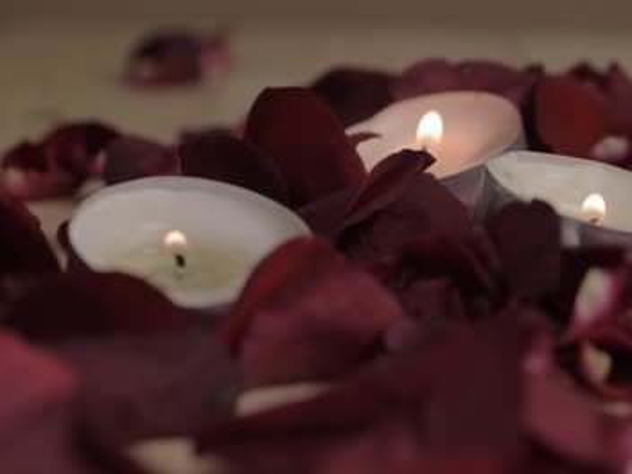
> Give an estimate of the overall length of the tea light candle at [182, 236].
Roughly 3.8 cm.
